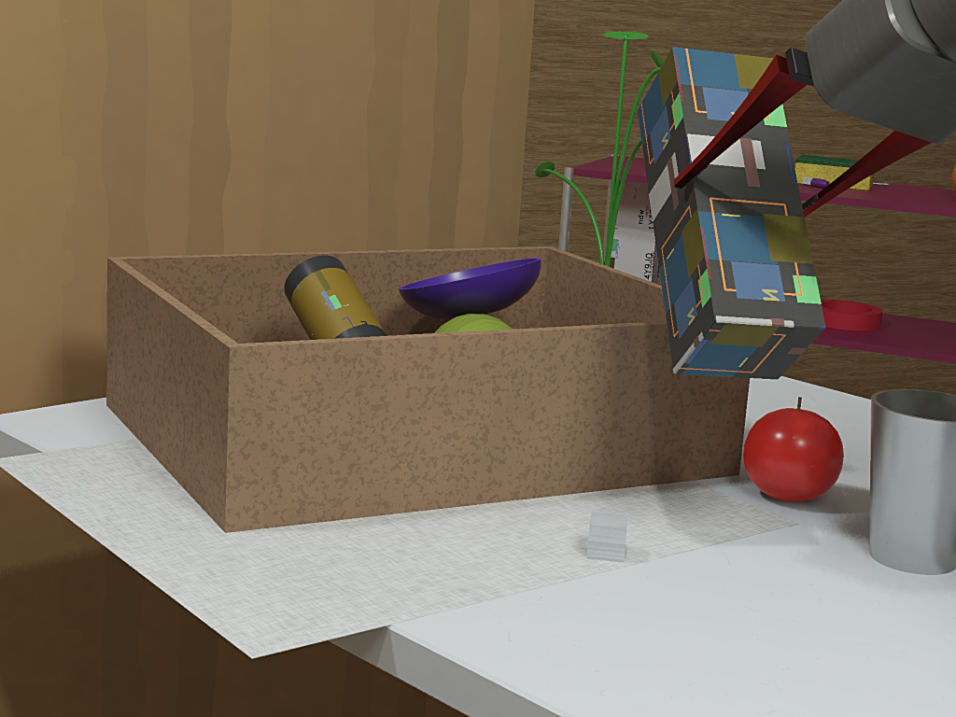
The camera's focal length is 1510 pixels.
The distance from the camera to the box at (x=726, y=223) is 900 millimeters.
Relative to the camera, the bowl at (x=473, y=289) sits at a depth of 1173 millimeters.
Measured from the camera, the spot at pixel (x=338, y=471) is 978 millimeters away.
